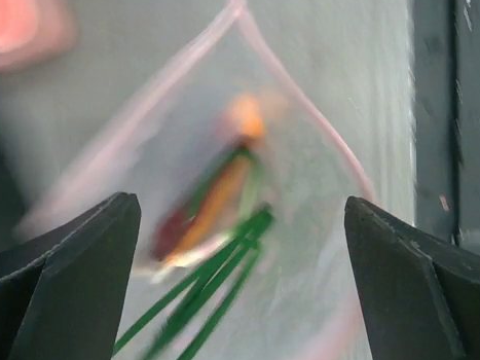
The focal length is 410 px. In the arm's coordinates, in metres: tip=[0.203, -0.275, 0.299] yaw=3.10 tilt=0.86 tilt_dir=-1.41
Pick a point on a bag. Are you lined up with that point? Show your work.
Bag: at (293, 320)
Where the gripper would land if it went straight down: (303, 159)
Gap right in the picture ≈ -0.011 m
Gap up in the picture ≈ -0.177 m
Picture right, in the arm's axes = (cos(yaw), sin(yaw)) = (cos(3.10), sin(3.10)) = (-0.999, 0.042)
Picture up, in the arm's axes = (-sin(yaw), cos(yaw)) = (-0.042, -0.999)
Move = gap right · picture right + gap up · picture up = -0.011 · (-0.999, 0.042) + (-0.177) · (-0.042, -0.999) = (0.018, 0.176) m
Target = tip + move = (0.203, -0.275) + (0.018, 0.176) = (0.221, -0.099) m
Length of the move = √(0.018² + 0.176²) = 0.177 m
Lined up (within 0.02 m)? 0.177 ≥ 0.02, so no
